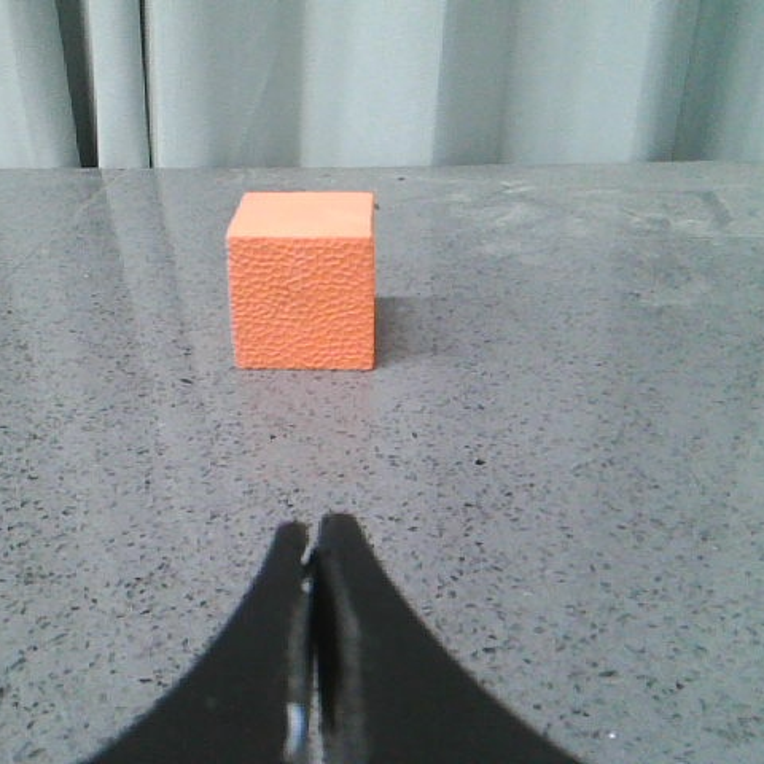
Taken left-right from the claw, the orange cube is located 8mm left.
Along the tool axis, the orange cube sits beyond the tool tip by 209mm.
